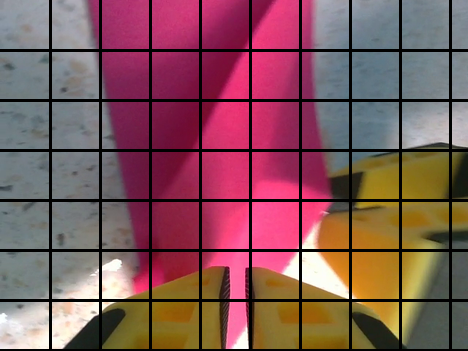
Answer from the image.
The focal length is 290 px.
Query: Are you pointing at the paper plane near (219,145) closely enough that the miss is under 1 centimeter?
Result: nope
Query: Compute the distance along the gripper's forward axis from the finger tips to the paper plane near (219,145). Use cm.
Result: Roughly 3.9 centimeters.
